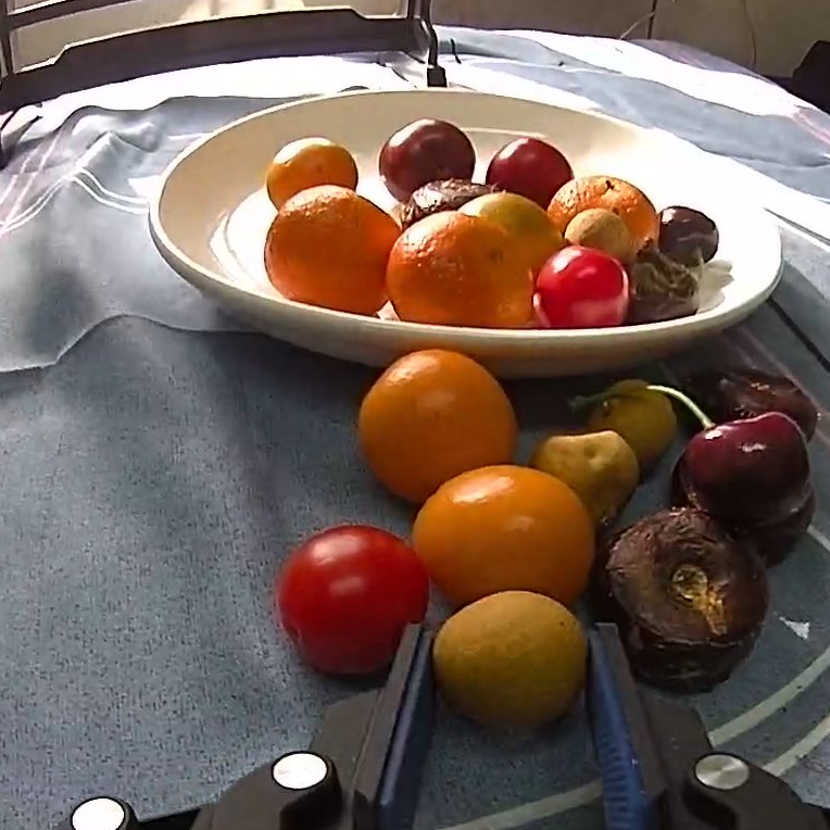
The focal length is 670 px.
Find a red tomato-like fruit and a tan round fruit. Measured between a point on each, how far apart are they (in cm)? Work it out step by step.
Red tomato-like fruit: at (349, 590), depth ≈ 12.3 cm
Tan round fruit: at (512, 658), depth ≈ 11.0 cm
Difference in the image plane ≈ 3.2 cm
Depth difference = 12.3 − 11.0 = 1.3 cm
Distance = √(difference in the image plane² + depth difference²) = √(3.2² + 1.3²) = 3.5 cm
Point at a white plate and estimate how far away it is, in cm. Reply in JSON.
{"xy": [210, 212], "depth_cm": 23.9}
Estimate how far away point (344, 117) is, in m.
0.310
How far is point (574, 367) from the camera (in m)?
0.183
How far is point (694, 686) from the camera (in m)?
0.136
